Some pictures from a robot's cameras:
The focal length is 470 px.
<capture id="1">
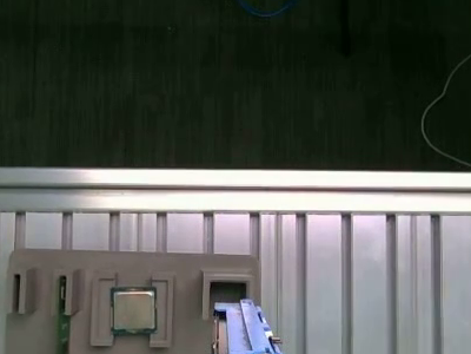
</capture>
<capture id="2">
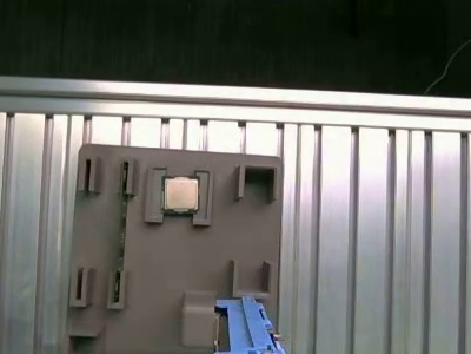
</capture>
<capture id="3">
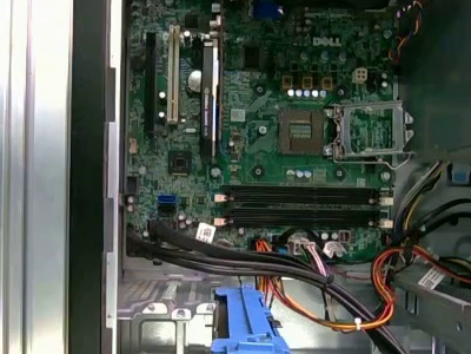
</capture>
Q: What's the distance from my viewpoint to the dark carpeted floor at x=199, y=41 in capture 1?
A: 1.26 m
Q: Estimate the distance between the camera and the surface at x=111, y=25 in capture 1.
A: 1.25 m
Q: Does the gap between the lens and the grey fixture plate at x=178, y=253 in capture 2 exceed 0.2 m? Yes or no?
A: yes
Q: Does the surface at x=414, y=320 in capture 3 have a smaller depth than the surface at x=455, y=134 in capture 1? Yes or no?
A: yes
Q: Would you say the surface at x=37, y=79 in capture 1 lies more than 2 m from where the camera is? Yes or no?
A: no
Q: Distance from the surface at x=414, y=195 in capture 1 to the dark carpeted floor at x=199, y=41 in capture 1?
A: 0.96 m
